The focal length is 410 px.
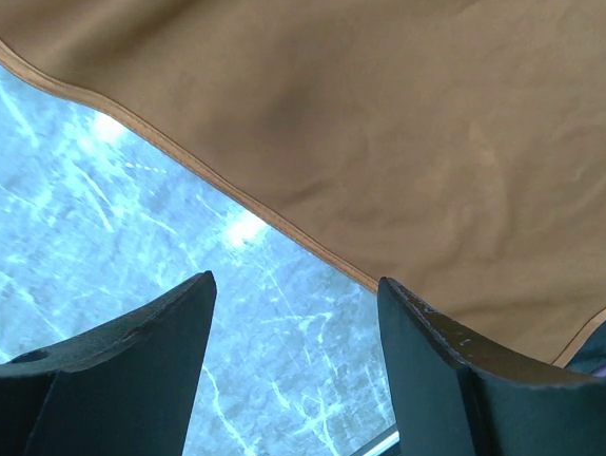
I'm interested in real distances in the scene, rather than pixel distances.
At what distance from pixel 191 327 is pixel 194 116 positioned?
0.126 m

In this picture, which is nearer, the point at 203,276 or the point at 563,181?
the point at 203,276

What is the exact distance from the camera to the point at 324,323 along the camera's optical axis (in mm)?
271

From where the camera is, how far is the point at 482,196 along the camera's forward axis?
0.248 meters

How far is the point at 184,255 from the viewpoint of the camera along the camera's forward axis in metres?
0.241

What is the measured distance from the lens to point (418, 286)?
10.55 inches

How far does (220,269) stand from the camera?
0.810 ft

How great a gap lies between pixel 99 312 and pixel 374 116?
197mm

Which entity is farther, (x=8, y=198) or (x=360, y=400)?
(x=360, y=400)

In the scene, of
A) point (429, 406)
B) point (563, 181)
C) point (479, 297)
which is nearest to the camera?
point (429, 406)

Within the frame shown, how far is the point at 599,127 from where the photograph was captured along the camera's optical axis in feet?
0.785

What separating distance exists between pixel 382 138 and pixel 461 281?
0.372 ft

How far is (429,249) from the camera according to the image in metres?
0.258

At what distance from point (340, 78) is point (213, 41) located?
6.5 centimetres

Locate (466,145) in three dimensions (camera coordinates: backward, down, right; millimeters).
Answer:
(-234, -47, 93)

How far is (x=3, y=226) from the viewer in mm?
222

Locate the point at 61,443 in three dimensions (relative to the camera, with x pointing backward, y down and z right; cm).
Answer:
(-6.2, 3.3, -3.7)

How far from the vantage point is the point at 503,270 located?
0.890 feet

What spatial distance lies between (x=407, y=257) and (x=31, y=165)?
0.215 metres

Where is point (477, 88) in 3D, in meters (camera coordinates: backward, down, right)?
(-0.222, -0.076, 0.095)

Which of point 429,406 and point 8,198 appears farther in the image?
point 8,198

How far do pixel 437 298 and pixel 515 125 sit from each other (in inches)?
4.63

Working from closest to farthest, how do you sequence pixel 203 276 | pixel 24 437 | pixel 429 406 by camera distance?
pixel 24 437
pixel 429 406
pixel 203 276
